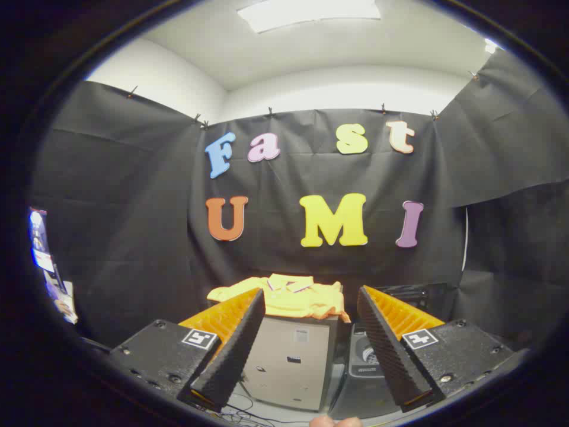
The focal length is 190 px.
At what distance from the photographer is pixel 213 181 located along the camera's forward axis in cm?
143.6

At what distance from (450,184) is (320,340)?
125.5 cm

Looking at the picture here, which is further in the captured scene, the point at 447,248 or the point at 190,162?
the point at 190,162

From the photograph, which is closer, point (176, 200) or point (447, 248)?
point (447, 248)

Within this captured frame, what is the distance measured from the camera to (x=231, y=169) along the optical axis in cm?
138.9

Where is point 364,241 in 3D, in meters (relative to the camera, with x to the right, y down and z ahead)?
(0.459, 0.182, 1.041)

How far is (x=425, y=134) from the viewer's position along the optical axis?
3.208ft

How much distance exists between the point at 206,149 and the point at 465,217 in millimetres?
2052

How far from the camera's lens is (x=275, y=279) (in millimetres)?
752

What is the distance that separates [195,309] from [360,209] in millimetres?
1512

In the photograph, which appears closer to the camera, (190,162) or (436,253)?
(436,253)

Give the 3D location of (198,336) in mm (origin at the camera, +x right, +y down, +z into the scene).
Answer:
(-44, 64, 67)

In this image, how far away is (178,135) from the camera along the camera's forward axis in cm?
132.8

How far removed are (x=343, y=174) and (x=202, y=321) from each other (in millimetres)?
1166

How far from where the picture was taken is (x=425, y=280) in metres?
0.884

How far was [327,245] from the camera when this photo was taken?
111.1 centimetres

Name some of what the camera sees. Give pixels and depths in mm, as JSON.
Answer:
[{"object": "grey box-like cabinet", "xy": [291, 361], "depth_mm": 405}]

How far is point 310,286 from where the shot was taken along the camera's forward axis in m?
0.645
